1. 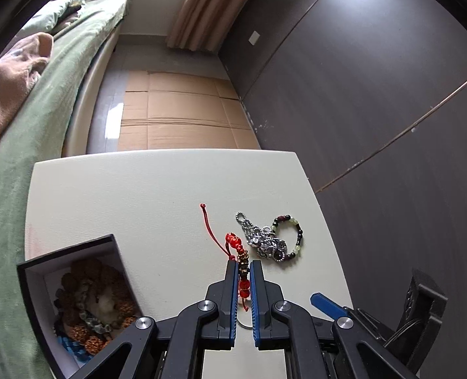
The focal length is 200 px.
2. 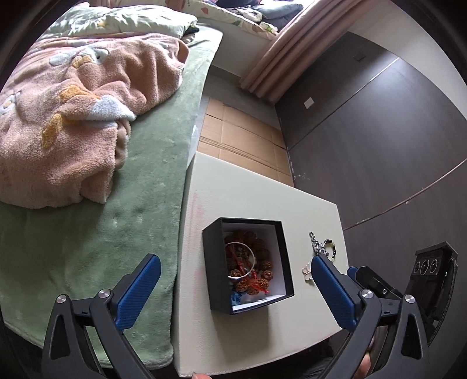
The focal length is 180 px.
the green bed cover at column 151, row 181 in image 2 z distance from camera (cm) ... 24.1
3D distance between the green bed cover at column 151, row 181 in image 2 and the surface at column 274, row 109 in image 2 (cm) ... 171.3
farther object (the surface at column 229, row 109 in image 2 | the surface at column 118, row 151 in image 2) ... surface at column 229, row 109 in image 2
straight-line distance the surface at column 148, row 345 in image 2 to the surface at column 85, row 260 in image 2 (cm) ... 12.7
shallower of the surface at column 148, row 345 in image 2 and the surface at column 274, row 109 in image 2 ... surface at column 148, row 345 in image 2
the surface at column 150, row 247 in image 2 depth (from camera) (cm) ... 20.5
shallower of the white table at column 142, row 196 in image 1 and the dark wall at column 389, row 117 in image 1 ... white table
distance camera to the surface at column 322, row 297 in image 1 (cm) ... 20.2
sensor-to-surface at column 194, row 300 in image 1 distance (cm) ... 18.6
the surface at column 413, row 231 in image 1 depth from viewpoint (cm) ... 39.9
